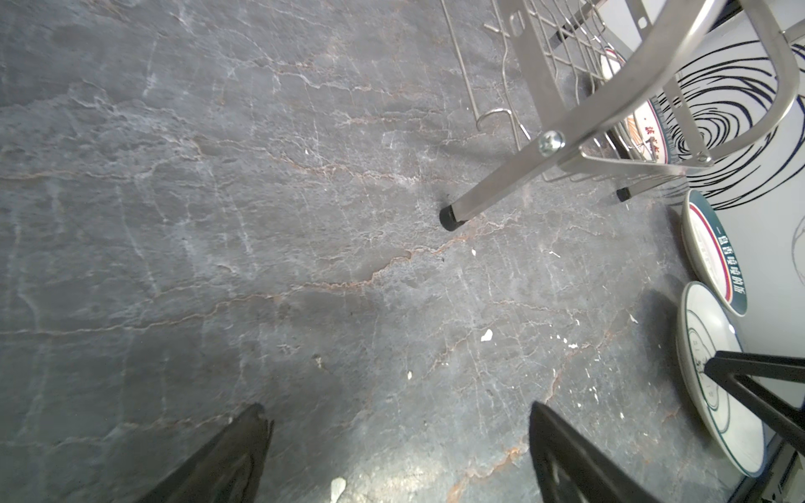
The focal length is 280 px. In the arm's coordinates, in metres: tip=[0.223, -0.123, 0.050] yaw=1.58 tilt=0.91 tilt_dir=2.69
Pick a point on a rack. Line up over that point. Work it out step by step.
Rack: at (588, 121)
Spot straight below the gripper: (347, 400)
Offset right in the picture ~ 0.060 m
Offset up in the picture ~ 0.101 m
Picture right, in the arm's axes = (cos(yaw), sin(yaw)) = (cos(1.58), sin(1.58)) = (-0.009, 1.000)
Picture up, in the arm's axes = (-sin(yaw), cos(yaw)) = (-1.000, -0.009)
Move = offset right * picture right + offset up * picture up = 0.060 * (-0.009, 1.000) + 0.101 * (-1.000, -0.009) = (-0.102, 0.059) m
Target = tip + move = (0.223, -0.123) + (-0.102, 0.059) = (0.121, -0.064) m
Distance to move = sqrt((-0.102)**2 + 0.059**2) = 0.118 m
Lined up before the move (within 0.02 m)? 0.118 >= 0.02, so no
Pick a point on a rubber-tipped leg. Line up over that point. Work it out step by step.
Rubber-tipped leg: at (445, 215)
Spot straight below the gripper: (347, 400)
Offset right in the picture ~ 0.062 m
Offset up in the picture ~ 0.102 m
Picture right, in the arm's axes = (cos(yaw), sin(yaw)) = (cos(1.58), sin(1.58)) = (-0.009, 1.000)
Picture up, in the arm's axes = (-sin(yaw), cos(yaw)) = (-1.000, -0.009)
Move = offset right * picture right + offset up * picture up = 0.062 * (-0.009, 1.000) + 0.102 * (-1.000, -0.009) = (-0.103, 0.061) m
Target = tip + move = (0.223, -0.123) + (-0.103, 0.061) = (0.120, -0.062) m
Distance to move = sqrt((-0.103)**2 + 0.061**2) = 0.120 m
Lined up before the move (within 0.02 m)? 0.120 >= 0.02, so no
